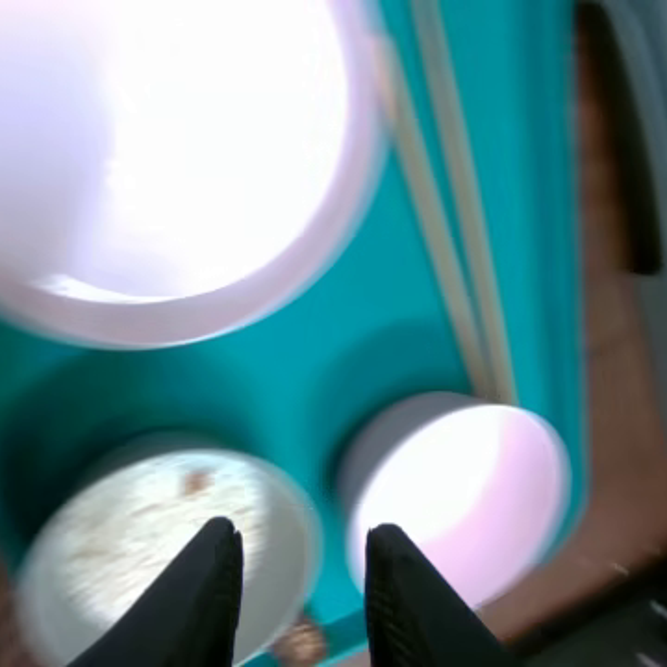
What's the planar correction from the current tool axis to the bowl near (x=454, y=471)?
You'd move 8.3 cm to the right and 14.2 cm down.
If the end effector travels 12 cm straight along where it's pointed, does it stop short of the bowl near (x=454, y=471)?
yes
